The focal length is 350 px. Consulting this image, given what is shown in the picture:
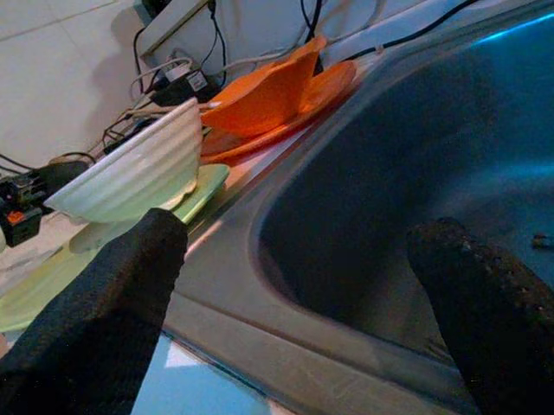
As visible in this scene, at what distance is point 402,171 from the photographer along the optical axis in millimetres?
380

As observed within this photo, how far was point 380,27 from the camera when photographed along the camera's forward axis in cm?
46.6

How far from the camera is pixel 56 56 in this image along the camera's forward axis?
75.5cm

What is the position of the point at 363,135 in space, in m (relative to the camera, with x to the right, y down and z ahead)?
(0.085, -0.067, 0.346)

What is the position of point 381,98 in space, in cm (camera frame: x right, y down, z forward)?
(10.8, -10.8, 36.0)

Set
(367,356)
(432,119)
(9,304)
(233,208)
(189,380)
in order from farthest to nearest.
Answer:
(432,119), (9,304), (233,208), (189,380), (367,356)

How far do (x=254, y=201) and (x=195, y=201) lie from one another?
5.4cm

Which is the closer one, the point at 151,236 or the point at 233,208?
the point at 151,236

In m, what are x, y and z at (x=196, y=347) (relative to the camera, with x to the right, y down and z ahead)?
(-0.035, 0.064, 0.153)

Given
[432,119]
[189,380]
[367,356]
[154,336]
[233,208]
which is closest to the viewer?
[154,336]

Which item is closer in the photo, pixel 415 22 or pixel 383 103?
pixel 383 103

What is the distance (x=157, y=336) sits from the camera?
0.257 feet

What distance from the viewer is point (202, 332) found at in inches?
6.21

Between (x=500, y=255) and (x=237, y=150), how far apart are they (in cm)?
32.5

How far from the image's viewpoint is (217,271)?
0.657ft

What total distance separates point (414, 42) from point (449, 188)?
178 mm

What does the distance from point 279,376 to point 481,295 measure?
0.075m

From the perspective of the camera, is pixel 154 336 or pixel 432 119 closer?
pixel 154 336

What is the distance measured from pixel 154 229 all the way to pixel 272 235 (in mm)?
169

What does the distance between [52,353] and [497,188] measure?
422 millimetres

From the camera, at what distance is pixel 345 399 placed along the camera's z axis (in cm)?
10.2

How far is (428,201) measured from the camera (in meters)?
0.397

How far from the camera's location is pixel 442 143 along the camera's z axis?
0.380 m
